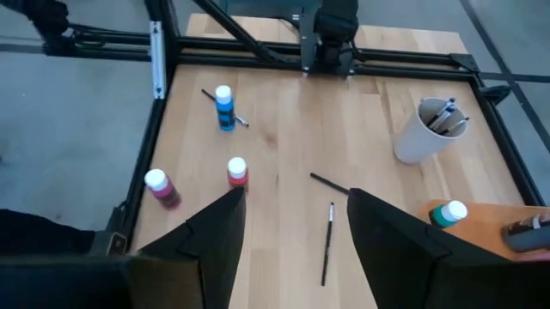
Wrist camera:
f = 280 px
1. Please tell me the depth of the spot at x=328, y=91 as seen from the camera.
A: 227.5 centimetres
B: 63.9 centimetres
C: 149.0 centimetres
D: 97.6 centimetres
B
2. Please tell me the depth of the spot at x=306, y=201 as seen from the camera.
A: 50.3 centimetres
B: 78.6 centimetres
C: 122.8 centimetres
A
3. Please tell me the depth of the spot at x=205, y=87 as seen from the camera.
A: 105.2 centimetres
B: 179.3 centimetres
C: 61.7 centimetres
C
